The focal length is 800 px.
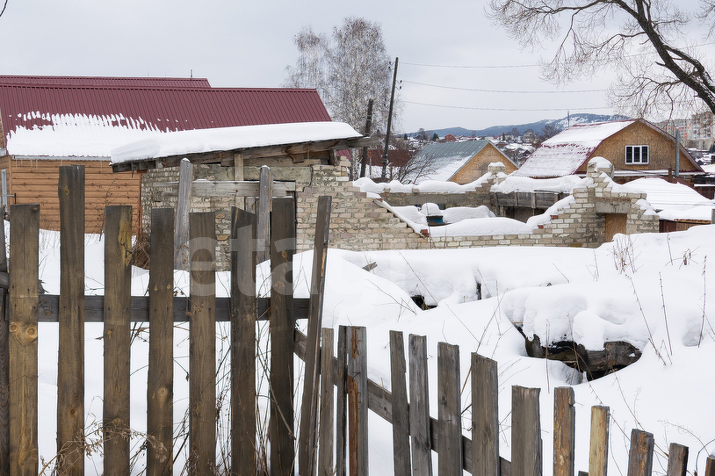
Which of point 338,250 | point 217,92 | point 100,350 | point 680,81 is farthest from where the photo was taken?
point 217,92

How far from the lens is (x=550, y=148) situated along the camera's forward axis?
47934mm

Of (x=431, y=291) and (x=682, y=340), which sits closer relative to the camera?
(x=682, y=340)

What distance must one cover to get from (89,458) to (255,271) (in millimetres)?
1217

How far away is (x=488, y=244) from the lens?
58.8 feet

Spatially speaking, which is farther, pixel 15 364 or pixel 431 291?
pixel 431 291

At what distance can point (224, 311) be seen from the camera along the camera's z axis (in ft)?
11.1

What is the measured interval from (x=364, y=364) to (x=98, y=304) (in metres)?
1.10

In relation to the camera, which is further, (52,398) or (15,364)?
(52,398)

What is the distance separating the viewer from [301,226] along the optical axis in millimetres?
16030

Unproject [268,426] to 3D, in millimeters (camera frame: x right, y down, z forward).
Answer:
(-419, 878, 3673)

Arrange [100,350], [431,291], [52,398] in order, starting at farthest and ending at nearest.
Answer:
[431,291] → [100,350] → [52,398]

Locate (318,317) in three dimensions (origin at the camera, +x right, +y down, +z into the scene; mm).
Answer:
(-171, 339, 3382)

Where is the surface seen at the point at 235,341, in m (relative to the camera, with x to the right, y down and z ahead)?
(-0.53, 0.45, 3.41)

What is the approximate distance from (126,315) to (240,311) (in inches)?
19.0

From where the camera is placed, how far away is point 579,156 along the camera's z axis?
44691 millimetres

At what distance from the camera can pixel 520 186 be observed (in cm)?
2327

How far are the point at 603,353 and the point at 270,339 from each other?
2.90 m

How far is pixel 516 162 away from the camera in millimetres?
63753

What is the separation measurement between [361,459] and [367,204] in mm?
13526

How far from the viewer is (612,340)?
5517 mm

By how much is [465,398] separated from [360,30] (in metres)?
36.5

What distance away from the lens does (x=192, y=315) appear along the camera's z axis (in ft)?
10.8
